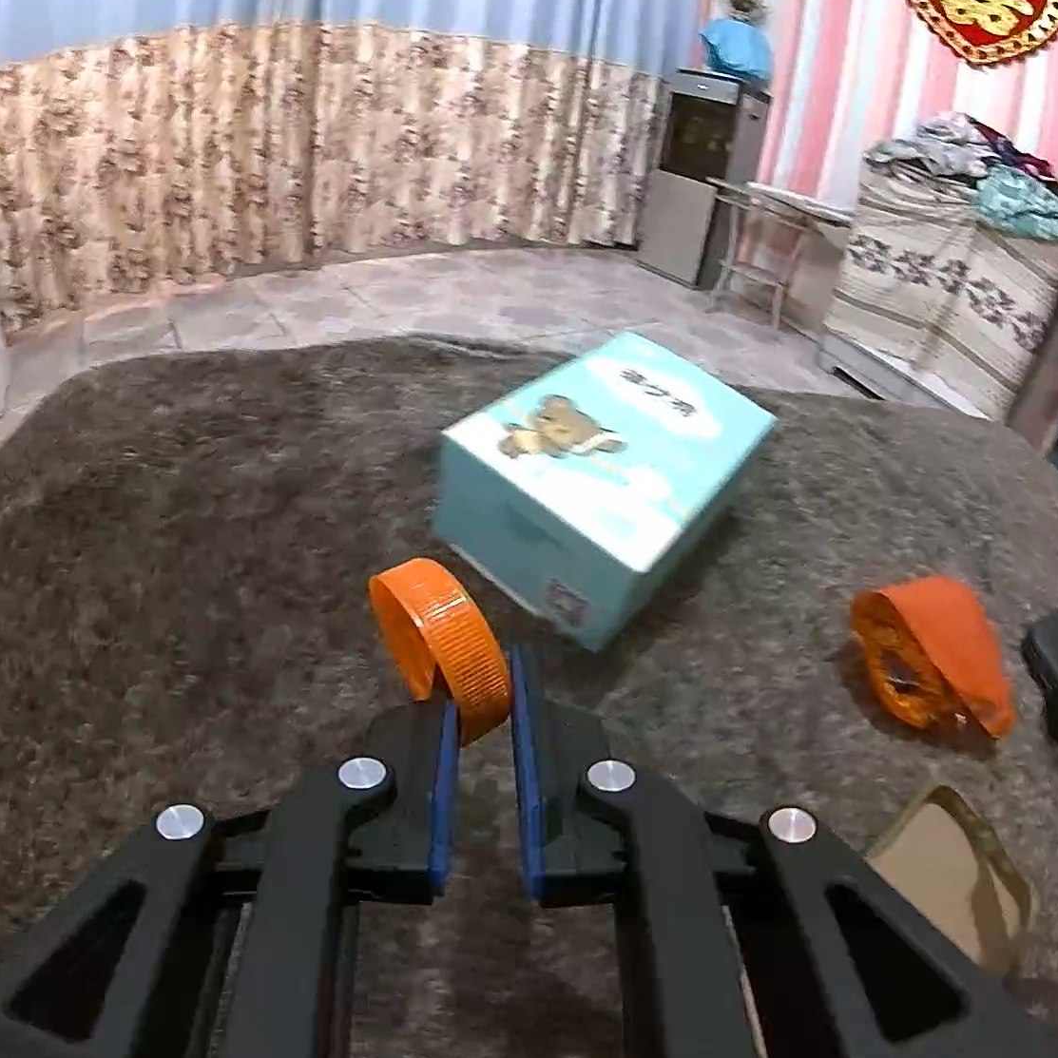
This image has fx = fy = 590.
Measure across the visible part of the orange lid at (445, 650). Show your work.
True span ~ 3.5 cm
Endpoints: (402, 564), (486, 732)
Apparent span = sqrt((486 - 402)**2 + (732 - 564)**2) = 188 px
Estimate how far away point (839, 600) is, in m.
0.201
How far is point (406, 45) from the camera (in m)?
1.586
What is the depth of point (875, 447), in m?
0.278
